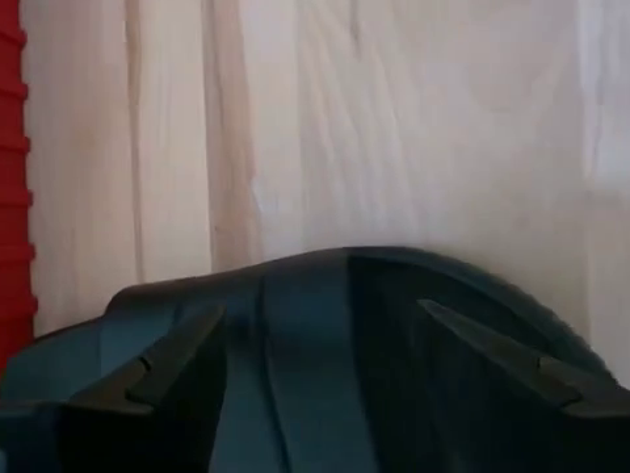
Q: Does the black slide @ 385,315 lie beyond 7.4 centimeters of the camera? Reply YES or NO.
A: YES
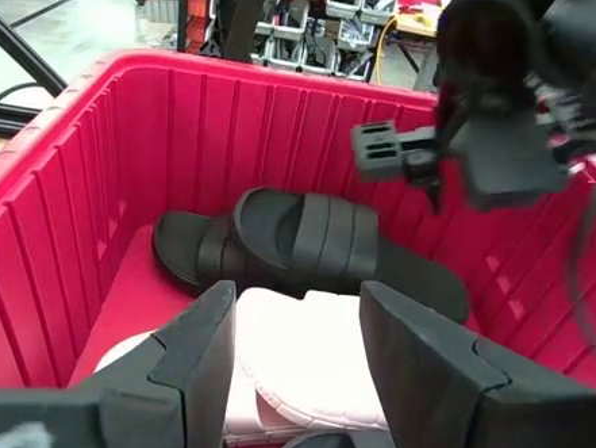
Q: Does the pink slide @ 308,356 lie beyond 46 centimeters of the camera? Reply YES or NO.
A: NO
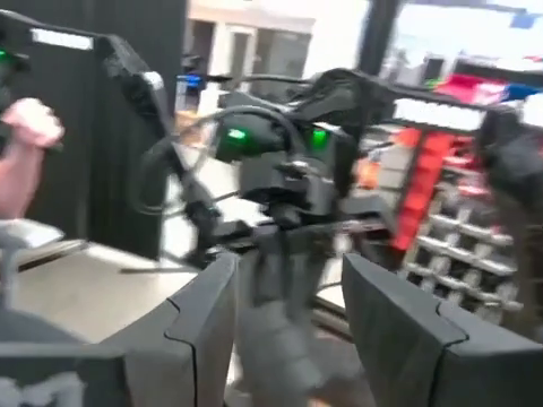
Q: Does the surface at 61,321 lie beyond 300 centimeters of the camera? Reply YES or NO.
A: NO
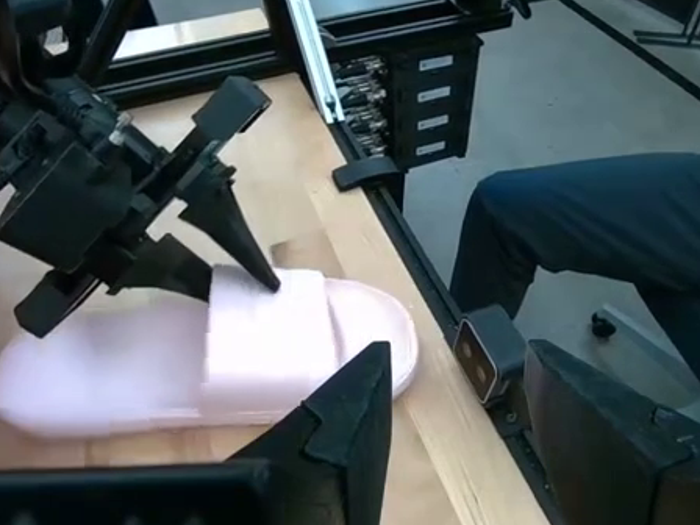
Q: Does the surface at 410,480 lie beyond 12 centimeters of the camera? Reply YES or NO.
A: YES
